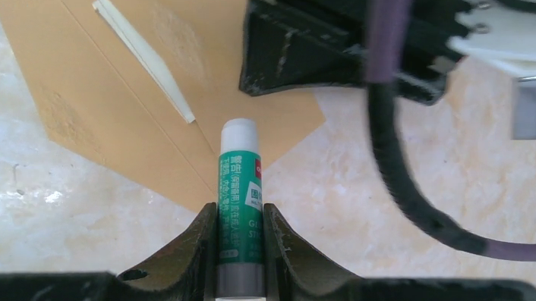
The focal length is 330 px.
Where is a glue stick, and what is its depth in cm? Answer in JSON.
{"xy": [241, 246], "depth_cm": 12.0}
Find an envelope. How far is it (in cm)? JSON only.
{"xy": [111, 118], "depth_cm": 22.1}
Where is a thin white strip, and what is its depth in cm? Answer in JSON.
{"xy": [149, 58], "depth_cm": 21.8}
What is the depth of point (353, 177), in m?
0.295
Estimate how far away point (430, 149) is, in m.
0.316
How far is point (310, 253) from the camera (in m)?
0.090
